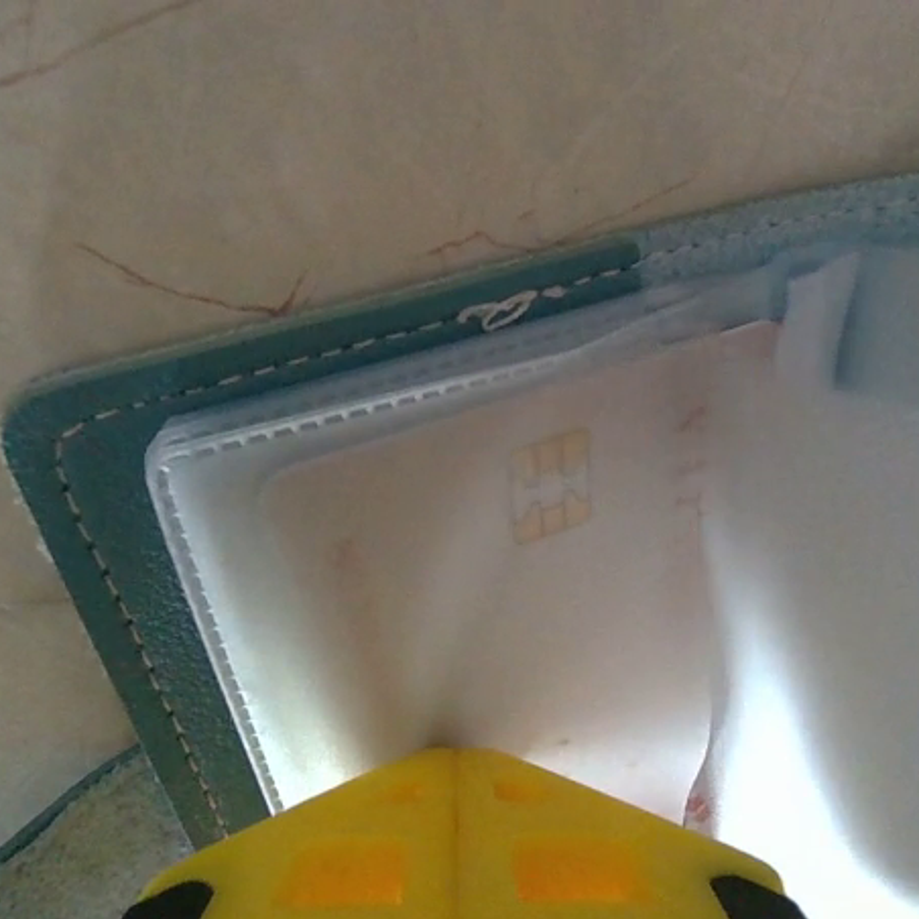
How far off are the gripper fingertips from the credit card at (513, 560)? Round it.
3 centimeters
